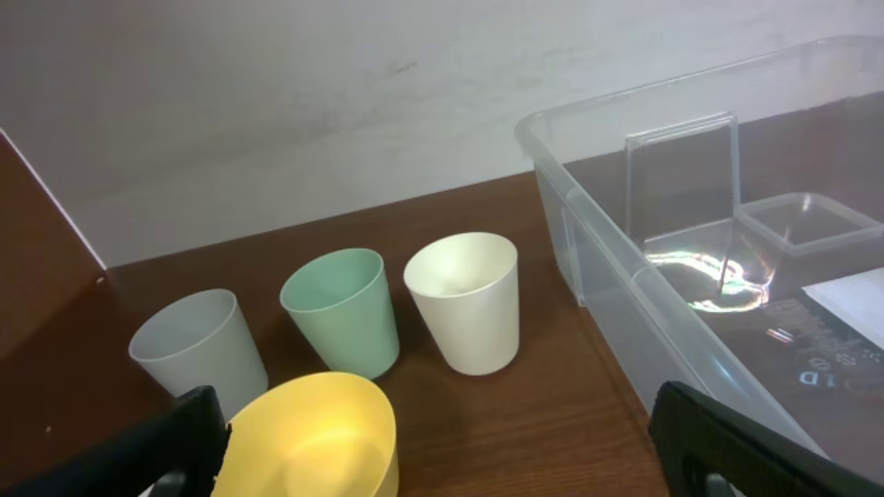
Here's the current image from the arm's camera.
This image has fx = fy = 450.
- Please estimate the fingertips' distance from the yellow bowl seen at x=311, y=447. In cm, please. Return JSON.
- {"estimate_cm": 24.0}
